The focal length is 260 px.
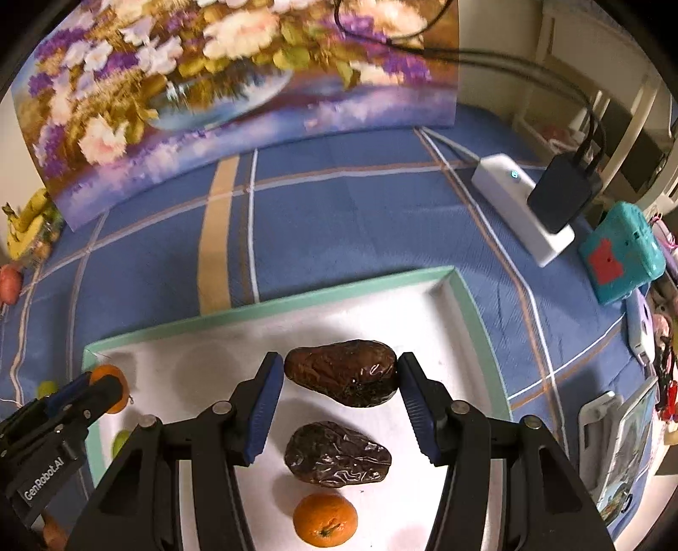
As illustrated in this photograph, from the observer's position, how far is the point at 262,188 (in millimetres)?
218

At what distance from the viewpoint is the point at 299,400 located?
145mm

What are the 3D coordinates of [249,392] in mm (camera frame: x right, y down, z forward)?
(-30, 35, 81)

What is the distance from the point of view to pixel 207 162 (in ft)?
0.812

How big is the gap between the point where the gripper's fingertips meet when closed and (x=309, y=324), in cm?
4.2

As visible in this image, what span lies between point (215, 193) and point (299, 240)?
0.113 m

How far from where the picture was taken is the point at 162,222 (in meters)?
0.212

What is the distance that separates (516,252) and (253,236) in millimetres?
220

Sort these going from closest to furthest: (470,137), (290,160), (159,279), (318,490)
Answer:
(318,490) < (159,279) < (290,160) < (470,137)

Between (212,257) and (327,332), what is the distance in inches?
4.20

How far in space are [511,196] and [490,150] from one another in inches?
4.73

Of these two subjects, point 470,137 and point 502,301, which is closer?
point 502,301

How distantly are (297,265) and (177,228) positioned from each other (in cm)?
13.1

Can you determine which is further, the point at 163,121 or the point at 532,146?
the point at 532,146

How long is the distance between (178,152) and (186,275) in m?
0.166

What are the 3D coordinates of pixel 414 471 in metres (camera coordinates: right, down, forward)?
(0.045, 0.108, 0.123)

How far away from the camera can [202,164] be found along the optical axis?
0.811 ft

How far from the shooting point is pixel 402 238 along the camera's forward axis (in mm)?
189

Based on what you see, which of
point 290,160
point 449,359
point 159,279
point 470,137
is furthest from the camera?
point 470,137

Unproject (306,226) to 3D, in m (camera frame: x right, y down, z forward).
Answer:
(-0.024, -0.049, 0.194)

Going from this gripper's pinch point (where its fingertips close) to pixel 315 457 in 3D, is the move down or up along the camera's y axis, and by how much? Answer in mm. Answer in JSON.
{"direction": "down", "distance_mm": 42}

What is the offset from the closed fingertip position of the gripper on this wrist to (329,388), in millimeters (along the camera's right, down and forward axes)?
(-5, 7, -19)

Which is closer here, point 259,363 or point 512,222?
point 259,363

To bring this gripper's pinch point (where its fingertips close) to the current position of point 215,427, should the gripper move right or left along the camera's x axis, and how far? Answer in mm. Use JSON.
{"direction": "left", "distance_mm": 37}

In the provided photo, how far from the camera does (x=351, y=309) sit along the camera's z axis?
164mm

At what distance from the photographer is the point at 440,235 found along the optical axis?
0.627 ft

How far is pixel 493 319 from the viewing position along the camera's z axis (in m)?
0.160
